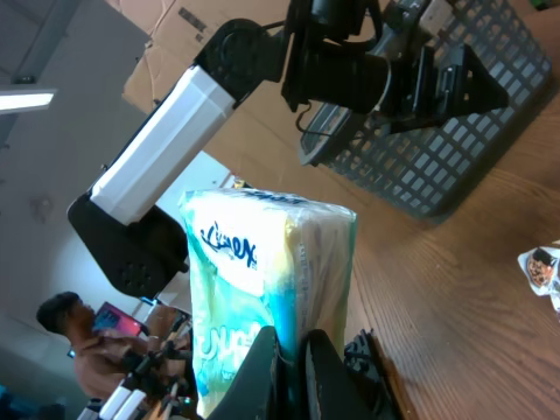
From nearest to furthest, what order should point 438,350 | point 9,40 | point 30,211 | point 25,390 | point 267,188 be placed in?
point 438,350, point 267,188, point 9,40, point 30,211, point 25,390

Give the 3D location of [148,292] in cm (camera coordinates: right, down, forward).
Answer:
(-14.7, 9.3, 43.9)

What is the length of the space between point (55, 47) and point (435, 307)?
160.59 inches

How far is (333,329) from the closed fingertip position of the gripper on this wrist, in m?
0.01

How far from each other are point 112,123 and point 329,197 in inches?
129.16

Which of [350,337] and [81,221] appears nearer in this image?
[81,221]

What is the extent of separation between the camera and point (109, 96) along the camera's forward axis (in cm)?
365.5

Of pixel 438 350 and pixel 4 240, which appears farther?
pixel 4 240

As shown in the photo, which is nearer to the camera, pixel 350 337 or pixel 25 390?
pixel 350 337

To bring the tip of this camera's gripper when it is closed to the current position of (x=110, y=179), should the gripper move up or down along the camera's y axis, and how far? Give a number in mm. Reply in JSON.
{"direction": "up", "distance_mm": 66}

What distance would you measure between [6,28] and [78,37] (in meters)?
0.52

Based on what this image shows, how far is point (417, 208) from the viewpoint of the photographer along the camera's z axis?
66.1cm

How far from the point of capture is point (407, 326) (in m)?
0.60

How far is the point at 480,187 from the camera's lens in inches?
25.36

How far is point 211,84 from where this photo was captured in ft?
1.17

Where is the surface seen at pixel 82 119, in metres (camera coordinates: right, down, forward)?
(-1.874, -0.862, 3.713)

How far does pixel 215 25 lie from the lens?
89.5cm

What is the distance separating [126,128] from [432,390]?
3796 mm

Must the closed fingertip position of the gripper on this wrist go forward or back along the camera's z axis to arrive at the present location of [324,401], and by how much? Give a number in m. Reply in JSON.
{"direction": "back", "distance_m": 0.035}

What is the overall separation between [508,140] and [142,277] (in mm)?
613

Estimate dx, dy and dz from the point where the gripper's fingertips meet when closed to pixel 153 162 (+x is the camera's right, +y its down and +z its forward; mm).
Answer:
(-135, -83, 300)

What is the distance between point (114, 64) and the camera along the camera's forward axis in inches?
141.04

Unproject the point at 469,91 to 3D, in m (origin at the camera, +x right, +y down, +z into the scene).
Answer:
(0.178, -0.111, 0.340)

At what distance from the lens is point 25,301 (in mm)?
4171

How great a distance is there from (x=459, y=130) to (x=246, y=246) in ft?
2.00

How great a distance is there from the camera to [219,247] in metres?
0.11

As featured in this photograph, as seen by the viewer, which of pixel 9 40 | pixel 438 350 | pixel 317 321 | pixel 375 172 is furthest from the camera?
pixel 9 40
